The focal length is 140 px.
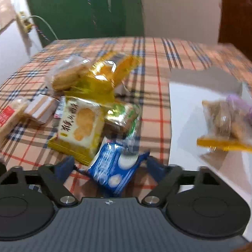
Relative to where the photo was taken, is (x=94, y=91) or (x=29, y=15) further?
(x=29, y=15)

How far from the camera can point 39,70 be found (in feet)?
1.110

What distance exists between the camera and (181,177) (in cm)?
8.1

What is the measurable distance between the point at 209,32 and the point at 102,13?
47.91 inches

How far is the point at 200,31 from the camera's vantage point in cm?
111.3

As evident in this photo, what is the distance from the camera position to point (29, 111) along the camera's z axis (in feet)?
0.675

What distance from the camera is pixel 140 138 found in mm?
188

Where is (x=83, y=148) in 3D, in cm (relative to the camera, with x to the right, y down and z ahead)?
(-4.8, 2.7, 16.0)

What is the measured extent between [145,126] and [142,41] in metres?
0.354

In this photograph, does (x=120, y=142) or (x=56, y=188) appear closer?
(x=56, y=188)

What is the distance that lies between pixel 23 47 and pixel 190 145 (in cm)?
96.7

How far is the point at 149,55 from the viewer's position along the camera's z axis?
341 mm

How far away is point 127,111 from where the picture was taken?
0.196 metres

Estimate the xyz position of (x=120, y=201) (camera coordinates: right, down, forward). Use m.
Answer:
(-0.002, 0.033, 0.057)

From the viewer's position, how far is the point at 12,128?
20.8 centimetres

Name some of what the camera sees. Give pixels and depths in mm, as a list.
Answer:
- snack bag (227,126): 135 mm
- green-and-gold pack (123,118): 187 mm
- blue pack (114,167): 130 mm
- white box (182,108): 217 mm
- cracker pack (79,126): 165 mm

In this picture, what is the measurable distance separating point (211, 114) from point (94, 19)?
2.366ft

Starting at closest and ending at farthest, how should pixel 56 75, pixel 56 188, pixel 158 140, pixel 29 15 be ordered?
1. pixel 56 188
2. pixel 158 140
3. pixel 56 75
4. pixel 29 15
